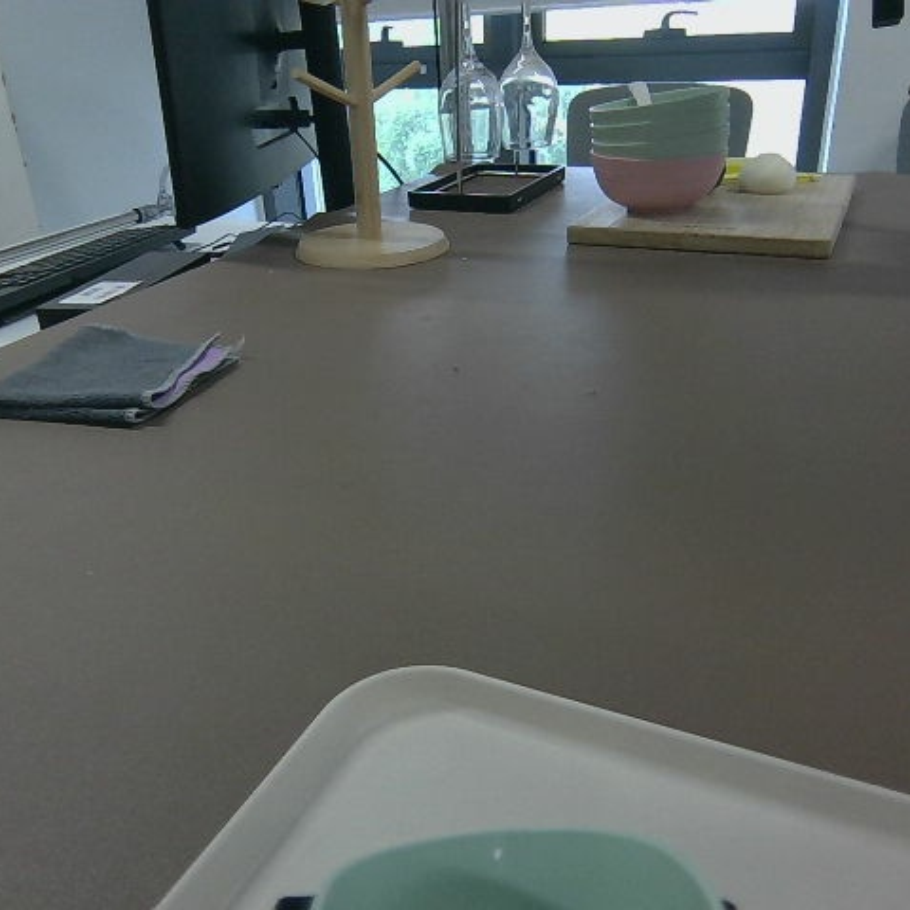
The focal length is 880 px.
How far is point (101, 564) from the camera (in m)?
0.381
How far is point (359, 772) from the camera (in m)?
0.264
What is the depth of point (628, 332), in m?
0.614
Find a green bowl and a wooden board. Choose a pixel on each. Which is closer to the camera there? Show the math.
Green bowl: pixel (493, 871), depth ≈ 21.9 cm
Wooden board: pixel (797, 222), depth ≈ 82.1 cm
Depths: 21.9 < 82.1
Closer to the camera: green bowl
